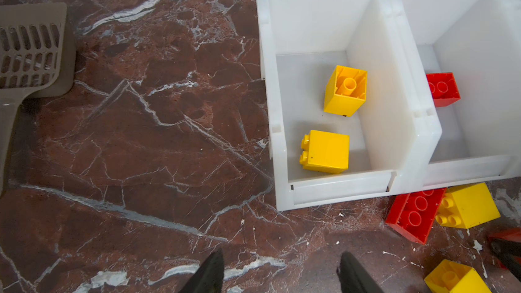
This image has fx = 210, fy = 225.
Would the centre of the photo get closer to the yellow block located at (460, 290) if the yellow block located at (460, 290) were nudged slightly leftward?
Yes

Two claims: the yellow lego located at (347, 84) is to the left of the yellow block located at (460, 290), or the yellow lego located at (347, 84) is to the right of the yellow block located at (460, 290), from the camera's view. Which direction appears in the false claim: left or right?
Right

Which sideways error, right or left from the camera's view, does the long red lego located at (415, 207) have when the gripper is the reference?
Right

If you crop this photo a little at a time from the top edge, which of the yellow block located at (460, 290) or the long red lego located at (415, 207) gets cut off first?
The long red lego

